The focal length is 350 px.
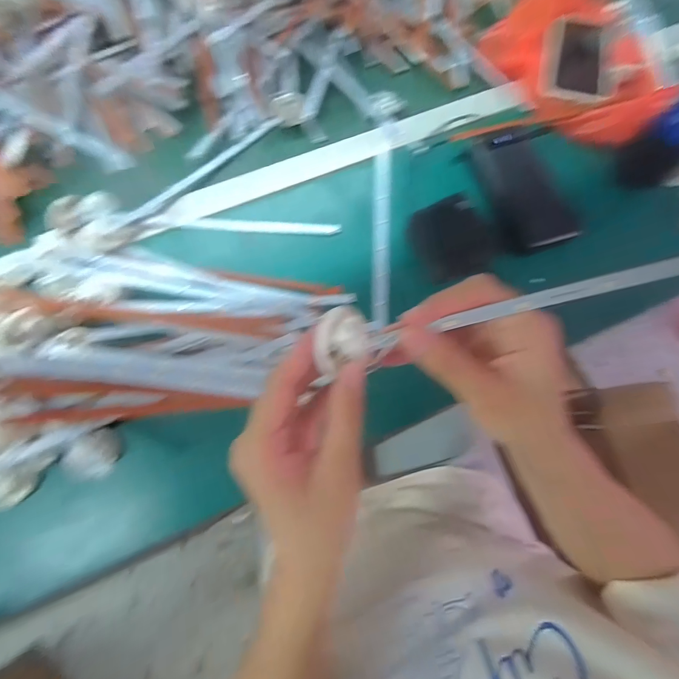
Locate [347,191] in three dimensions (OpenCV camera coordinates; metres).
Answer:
(0.009, -0.174, 0.416)

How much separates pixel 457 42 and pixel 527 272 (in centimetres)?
33.6

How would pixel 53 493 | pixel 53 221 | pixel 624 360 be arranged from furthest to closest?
pixel 624 360, pixel 53 221, pixel 53 493

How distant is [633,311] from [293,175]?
1.428 feet

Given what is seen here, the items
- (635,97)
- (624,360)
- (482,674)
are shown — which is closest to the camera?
(482,674)

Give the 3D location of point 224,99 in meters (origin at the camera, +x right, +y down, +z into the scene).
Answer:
(-0.142, -0.295, 0.434)

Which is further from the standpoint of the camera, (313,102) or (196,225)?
(313,102)

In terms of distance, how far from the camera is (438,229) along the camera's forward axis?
383mm

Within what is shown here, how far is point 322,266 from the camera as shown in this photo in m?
0.390

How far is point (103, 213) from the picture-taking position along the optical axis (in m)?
0.395

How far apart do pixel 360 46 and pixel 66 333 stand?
50.1 centimetres

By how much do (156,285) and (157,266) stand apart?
0.98 inches

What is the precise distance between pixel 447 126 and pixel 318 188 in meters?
0.180

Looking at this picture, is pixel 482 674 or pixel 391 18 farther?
pixel 391 18

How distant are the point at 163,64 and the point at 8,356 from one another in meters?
0.357

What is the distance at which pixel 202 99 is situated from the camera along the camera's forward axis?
1.406 feet

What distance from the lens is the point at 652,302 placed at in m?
0.400

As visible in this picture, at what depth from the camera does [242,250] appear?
395 millimetres

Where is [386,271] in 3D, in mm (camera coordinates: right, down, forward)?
(52, -74, 388)

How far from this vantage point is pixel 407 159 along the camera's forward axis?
16.59 inches

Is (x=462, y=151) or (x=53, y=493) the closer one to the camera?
(x=53, y=493)

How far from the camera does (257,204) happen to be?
0.420m

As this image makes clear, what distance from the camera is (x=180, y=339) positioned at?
0.343m
